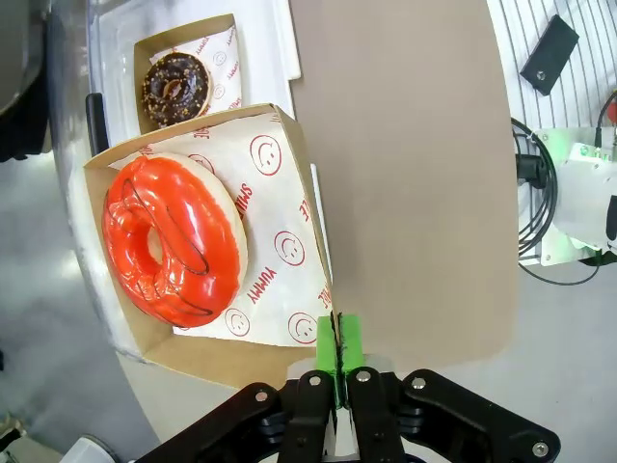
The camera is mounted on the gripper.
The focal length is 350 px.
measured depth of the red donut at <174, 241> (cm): 14.6
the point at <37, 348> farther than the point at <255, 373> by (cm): 172.9
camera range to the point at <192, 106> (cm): 37.8
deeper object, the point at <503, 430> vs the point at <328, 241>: point at <328, 241>
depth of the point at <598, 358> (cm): 98.7
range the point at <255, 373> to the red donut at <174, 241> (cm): 8.6
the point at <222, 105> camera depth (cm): 38.9
